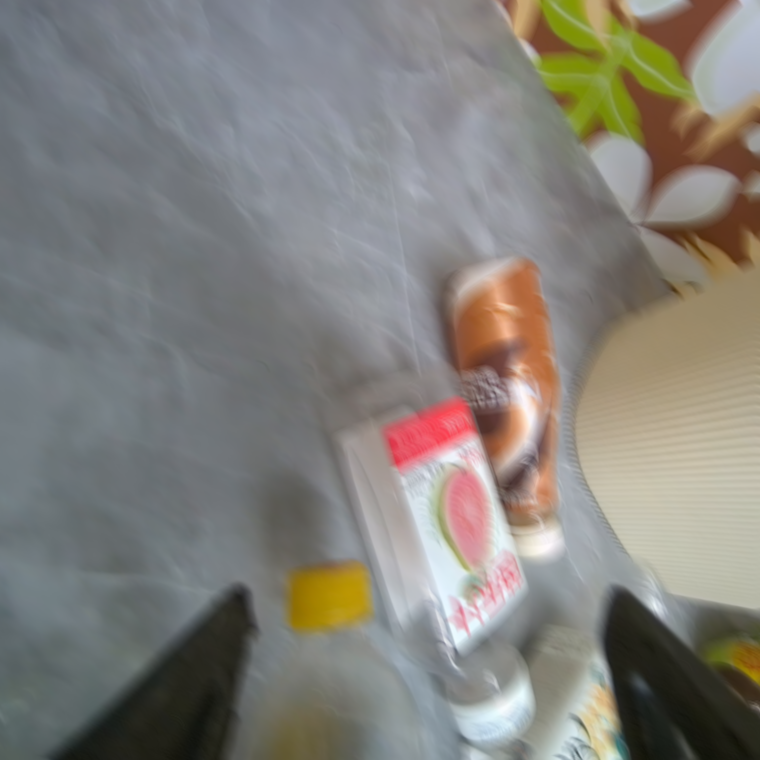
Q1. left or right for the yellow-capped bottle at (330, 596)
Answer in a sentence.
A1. The lateral correction needed for the yellow-capped bottle at (330, 596) is to the left.

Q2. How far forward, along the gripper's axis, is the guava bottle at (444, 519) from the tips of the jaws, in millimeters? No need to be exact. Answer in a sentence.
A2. Moving straight along its axis, the tool tip reaches the level of the guava bottle at (444, 519) after 77mm.

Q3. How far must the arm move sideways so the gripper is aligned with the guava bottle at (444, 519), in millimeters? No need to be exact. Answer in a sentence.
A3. The lateral offset of the guava bottle at (444, 519) from the gripper fingertips is 9mm right.

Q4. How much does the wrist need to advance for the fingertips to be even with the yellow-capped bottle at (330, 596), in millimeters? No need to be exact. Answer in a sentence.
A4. Moving straight along its axis, the tool tip reaches the level of the yellow-capped bottle at (330, 596) after 40mm.

